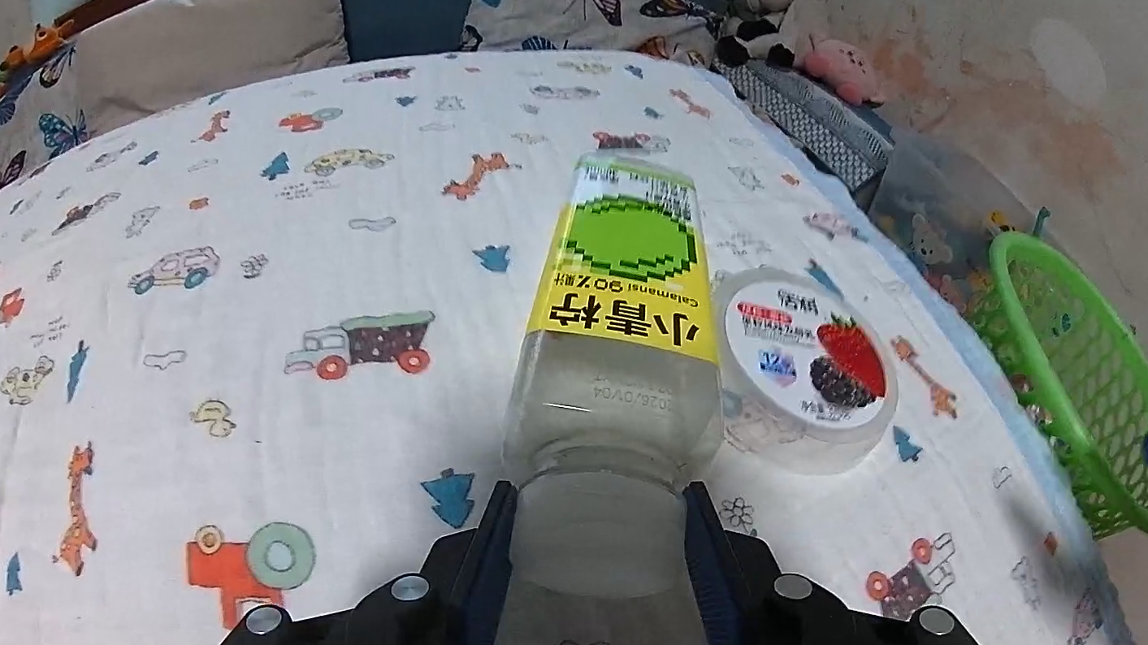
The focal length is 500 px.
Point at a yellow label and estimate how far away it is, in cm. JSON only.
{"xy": [626, 272], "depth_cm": 14.5}
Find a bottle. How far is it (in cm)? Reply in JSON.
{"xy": [617, 412], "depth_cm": 11.5}
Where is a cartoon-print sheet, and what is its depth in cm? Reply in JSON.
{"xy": [233, 386], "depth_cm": 14.3}
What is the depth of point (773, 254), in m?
0.246
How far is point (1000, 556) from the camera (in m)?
0.156
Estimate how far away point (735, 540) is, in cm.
9.3
